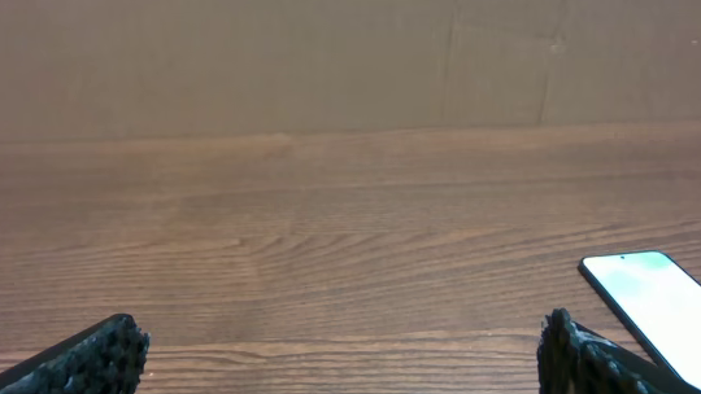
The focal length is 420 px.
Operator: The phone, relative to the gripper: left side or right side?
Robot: Right.
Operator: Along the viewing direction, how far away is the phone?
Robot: 28.4cm.
